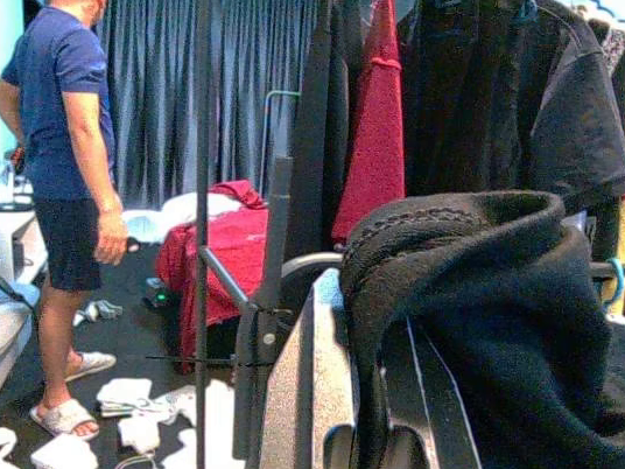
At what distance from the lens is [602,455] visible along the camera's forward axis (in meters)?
0.085

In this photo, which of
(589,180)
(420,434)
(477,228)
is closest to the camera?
(420,434)

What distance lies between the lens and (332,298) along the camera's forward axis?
3.41 inches

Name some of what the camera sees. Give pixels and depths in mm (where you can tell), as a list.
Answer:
- person (63, 176)
- dark cloth (500, 327): 84 mm

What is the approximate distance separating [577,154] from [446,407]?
649 millimetres

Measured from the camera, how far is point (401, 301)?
74 mm

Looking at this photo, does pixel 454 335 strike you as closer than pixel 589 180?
Yes

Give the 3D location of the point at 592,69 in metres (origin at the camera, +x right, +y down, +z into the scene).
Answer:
(0.361, -0.213, 0.600)

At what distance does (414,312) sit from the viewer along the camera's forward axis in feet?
0.259

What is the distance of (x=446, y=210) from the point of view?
0.095m

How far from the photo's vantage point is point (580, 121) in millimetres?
610

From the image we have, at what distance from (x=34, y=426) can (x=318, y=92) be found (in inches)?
60.38

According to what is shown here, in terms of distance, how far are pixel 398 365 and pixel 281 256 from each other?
1.752ft

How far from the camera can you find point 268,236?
0.607m

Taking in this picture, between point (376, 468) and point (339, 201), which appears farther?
point (339, 201)

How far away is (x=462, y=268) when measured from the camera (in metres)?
0.080

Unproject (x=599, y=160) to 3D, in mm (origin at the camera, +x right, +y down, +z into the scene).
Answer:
(366, -94, 597)

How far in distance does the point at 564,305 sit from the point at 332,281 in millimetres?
42
